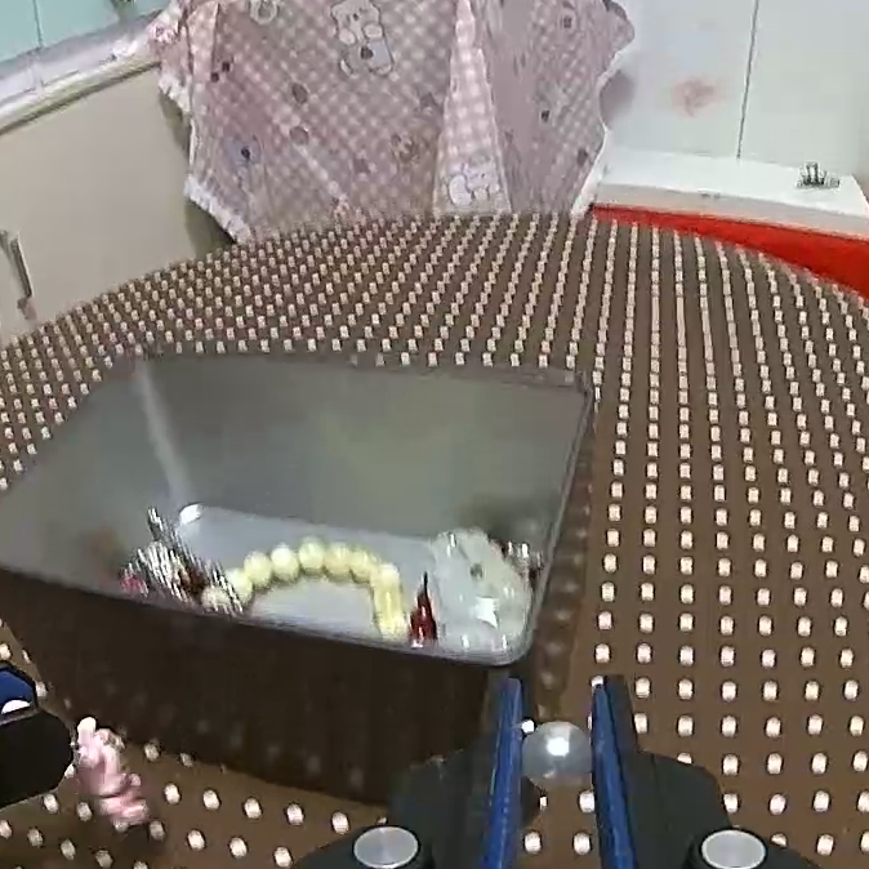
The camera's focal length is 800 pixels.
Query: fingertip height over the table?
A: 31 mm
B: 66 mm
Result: B
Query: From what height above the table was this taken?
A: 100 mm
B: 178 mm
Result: B
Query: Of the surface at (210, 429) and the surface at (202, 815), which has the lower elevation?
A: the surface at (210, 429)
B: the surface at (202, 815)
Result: B
